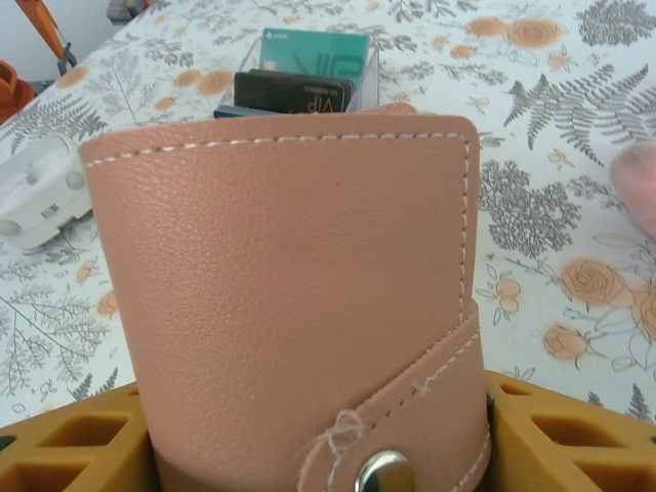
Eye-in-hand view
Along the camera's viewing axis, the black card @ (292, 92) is 10.8 in out.
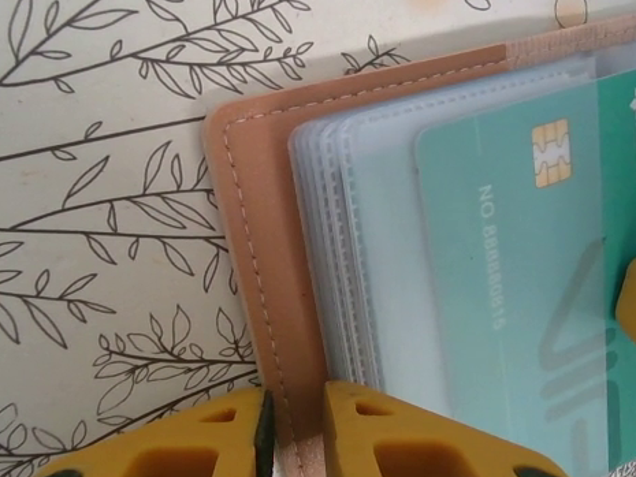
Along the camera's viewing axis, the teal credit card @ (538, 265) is 3.9 in out.
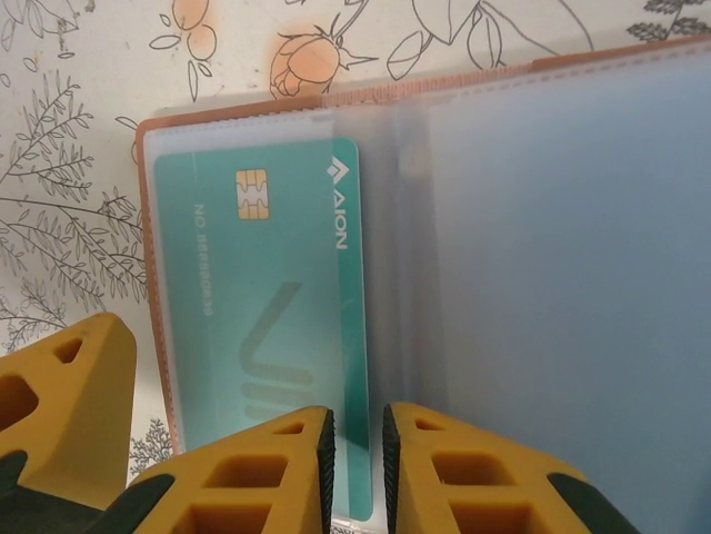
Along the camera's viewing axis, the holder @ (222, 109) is 4.4 in out.
